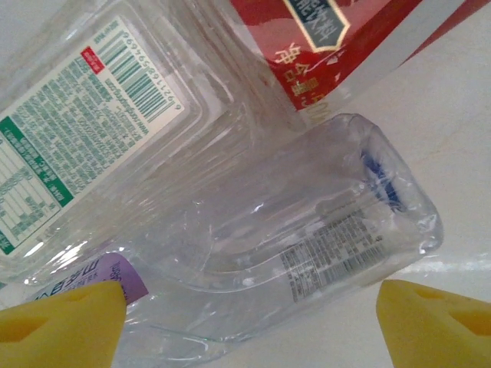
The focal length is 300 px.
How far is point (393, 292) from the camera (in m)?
0.084
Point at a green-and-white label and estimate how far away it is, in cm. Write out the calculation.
Position in the image: (96, 109)
Opposite edges: (24, 96), (99, 180)
Apparent size = sqrt((99 - 24)^2 + (180 - 96)^2) = 113 px
True size ≈ 2.7 cm
Depth = focal length * true size / apparent size = 300 * 2.7 / 113 = 7.2 cm
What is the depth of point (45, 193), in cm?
8.1
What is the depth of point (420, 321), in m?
0.072
